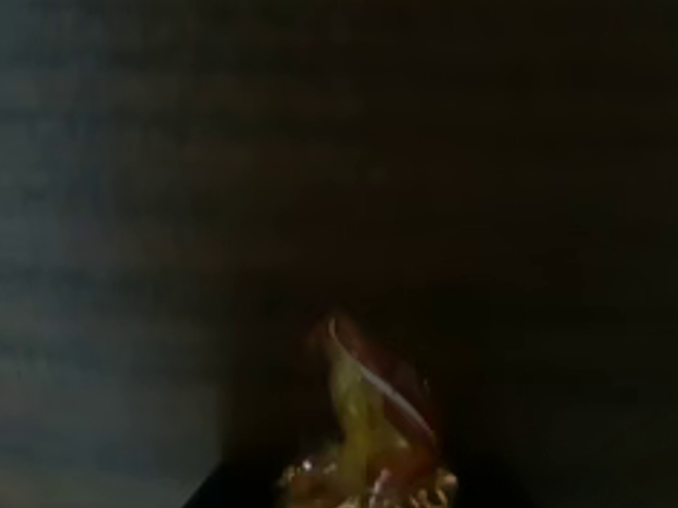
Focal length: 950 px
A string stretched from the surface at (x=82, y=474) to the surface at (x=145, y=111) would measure 4.0 cm.
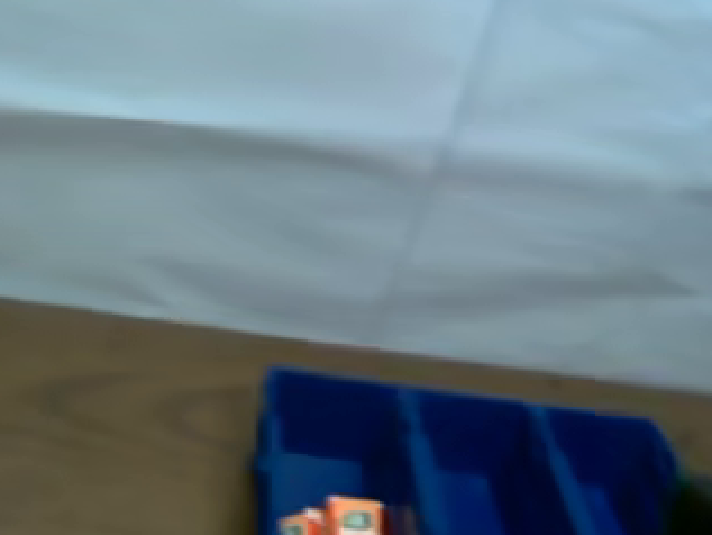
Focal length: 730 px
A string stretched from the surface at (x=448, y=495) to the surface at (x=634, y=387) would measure 29.4 cm.
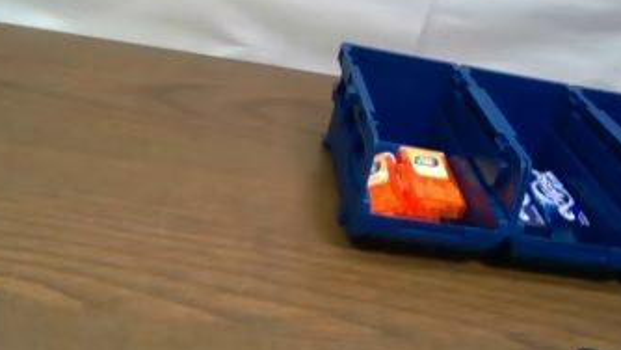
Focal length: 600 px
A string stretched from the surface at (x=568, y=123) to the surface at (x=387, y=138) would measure 14.3 cm.
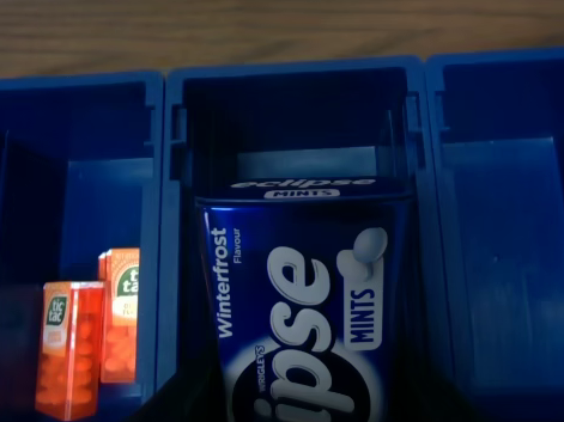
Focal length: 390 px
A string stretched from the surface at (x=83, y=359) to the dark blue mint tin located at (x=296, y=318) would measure 16.8 cm.
